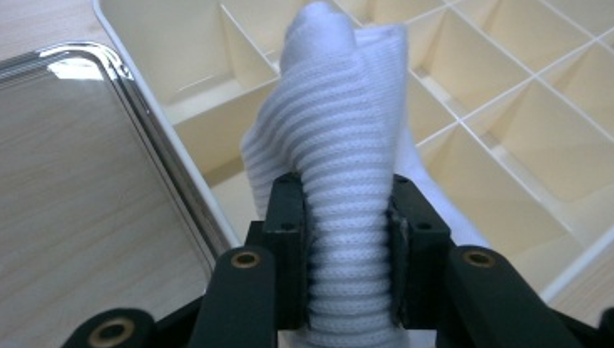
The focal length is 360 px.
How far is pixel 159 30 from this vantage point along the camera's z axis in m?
0.19

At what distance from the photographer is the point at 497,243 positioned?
7.09 inches

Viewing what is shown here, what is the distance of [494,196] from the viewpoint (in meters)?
0.17

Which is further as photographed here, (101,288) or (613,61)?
(613,61)

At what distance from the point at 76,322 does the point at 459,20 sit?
245 mm

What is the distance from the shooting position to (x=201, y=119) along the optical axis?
0.16m

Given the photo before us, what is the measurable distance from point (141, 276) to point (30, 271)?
5.0 centimetres

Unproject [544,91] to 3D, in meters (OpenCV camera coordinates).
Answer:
(0.120, -0.042, 0.181)

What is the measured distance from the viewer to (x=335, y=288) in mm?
80

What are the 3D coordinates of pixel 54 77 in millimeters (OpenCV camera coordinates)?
(-154, -59, 222)

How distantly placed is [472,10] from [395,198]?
0.20 meters

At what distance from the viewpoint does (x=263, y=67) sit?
0.18m

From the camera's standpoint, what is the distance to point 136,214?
18.5cm

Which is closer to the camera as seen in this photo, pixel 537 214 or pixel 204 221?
pixel 537 214

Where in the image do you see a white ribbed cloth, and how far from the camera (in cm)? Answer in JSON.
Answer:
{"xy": [337, 117], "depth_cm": 8.5}

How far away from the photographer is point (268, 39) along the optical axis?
0.752ft

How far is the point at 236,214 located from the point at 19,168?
0.12 metres

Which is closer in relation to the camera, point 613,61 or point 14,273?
point 14,273
